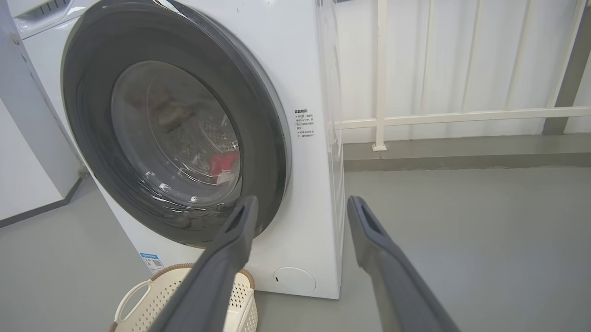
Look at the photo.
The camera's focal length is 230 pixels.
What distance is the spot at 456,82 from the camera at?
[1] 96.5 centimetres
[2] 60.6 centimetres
[1]
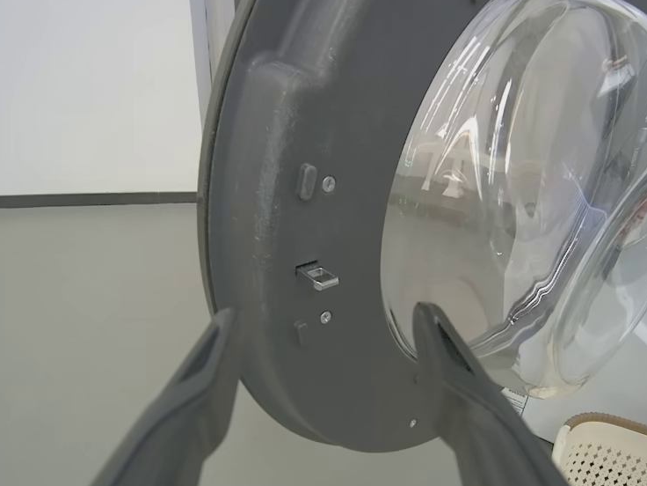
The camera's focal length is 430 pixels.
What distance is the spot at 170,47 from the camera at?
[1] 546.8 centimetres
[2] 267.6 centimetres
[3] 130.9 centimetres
[3]
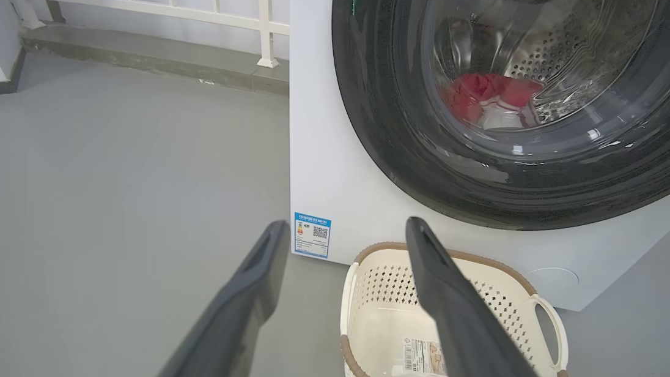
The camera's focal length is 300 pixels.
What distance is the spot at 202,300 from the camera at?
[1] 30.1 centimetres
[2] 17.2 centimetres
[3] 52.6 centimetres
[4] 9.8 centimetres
[3]
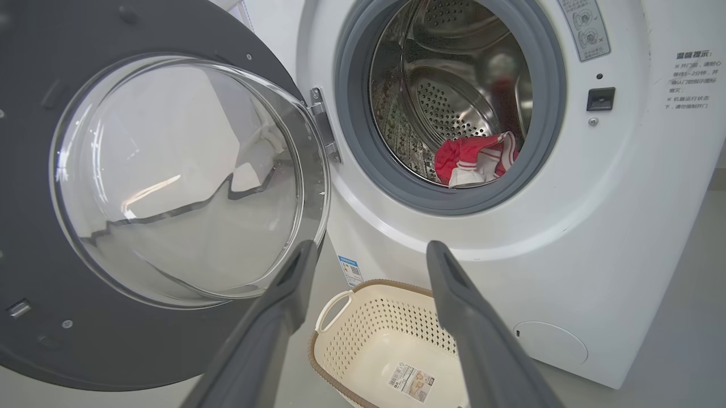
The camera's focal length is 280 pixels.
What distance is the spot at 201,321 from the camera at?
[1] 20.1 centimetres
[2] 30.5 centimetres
[2]
